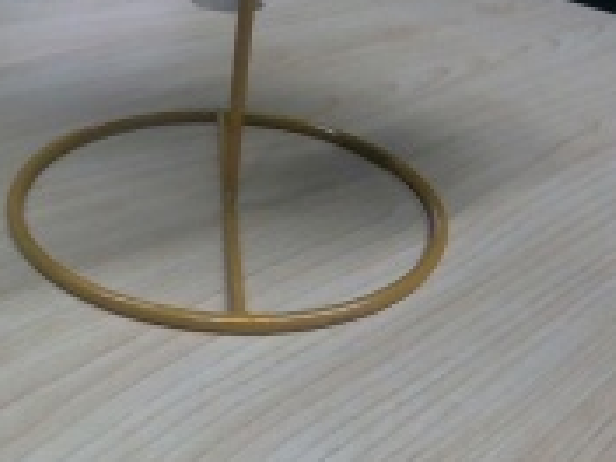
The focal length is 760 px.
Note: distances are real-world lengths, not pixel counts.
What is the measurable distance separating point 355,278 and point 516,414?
0.230ft

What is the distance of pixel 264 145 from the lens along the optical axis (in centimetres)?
33.6

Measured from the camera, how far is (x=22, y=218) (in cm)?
25.5

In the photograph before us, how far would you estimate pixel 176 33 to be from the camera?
464mm

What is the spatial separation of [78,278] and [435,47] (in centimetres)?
32.7

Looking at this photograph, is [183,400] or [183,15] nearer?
[183,400]

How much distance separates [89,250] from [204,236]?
1.60 inches

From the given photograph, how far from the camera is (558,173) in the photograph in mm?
343

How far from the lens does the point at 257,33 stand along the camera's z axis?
0.478m

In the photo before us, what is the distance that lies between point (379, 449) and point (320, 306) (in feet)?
0.193

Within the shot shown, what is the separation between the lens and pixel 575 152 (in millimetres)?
366

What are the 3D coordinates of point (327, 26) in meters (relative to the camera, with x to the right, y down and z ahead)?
(0.011, -0.132, 0.508)

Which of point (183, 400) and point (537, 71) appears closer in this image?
point (183, 400)

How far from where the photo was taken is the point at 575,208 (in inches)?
12.43

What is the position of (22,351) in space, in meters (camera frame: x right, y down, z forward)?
(-0.079, 0.033, 0.202)

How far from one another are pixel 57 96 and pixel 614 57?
34.7cm

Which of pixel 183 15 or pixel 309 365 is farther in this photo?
pixel 183 15

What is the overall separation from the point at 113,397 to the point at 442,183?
0.178m

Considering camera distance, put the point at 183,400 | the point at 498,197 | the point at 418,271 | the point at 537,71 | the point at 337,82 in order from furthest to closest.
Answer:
the point at 537,71, the point at 337,82, the point at 498,197, the point at 418,271, the point at 183,400

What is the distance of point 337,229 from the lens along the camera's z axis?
0.914 ft

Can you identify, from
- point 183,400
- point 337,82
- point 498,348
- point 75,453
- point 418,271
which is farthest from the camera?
point 337,82

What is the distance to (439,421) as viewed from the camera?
0.199m

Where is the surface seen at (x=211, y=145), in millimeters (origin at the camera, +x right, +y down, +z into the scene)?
(-43, -37, 331)
